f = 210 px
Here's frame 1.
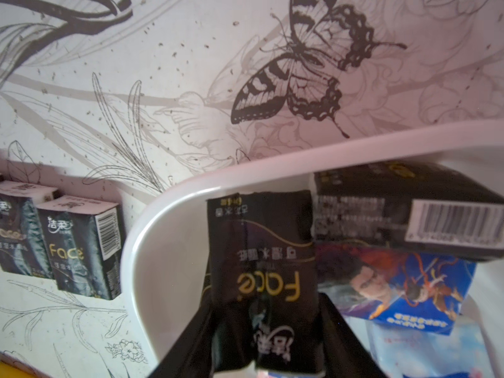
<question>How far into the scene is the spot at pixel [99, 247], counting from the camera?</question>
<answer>14.6 cm or so.</answer>
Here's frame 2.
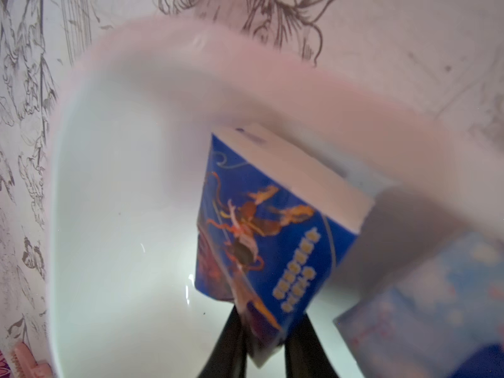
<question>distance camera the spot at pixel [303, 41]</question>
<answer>About 8.1 cm from the camera.</answer>
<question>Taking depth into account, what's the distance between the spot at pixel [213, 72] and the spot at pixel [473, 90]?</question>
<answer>10.1 cm or so.</answer>
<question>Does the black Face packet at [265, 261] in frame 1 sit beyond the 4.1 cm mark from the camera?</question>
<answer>yes</answer>
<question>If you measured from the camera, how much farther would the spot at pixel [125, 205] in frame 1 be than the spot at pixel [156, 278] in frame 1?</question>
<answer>Close to 6.5 cm.</answer>
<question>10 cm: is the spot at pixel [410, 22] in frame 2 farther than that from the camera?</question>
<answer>no</answer>
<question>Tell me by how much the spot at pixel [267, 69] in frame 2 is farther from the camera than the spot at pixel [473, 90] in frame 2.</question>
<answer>Estimated 3.2 cm.</answer>
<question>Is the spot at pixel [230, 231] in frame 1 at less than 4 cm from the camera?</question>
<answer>no</answer>
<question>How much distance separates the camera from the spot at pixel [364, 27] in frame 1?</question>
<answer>About 9.7 cm from the camera.</answer>
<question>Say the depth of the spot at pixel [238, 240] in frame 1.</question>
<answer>The depth is 8.5 cm.</answer>
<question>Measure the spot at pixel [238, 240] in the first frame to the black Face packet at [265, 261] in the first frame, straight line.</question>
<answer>I'd say 1.3 cm.</answer>
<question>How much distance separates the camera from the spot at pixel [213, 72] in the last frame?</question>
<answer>About 10.5 cm from the camera.</answer>
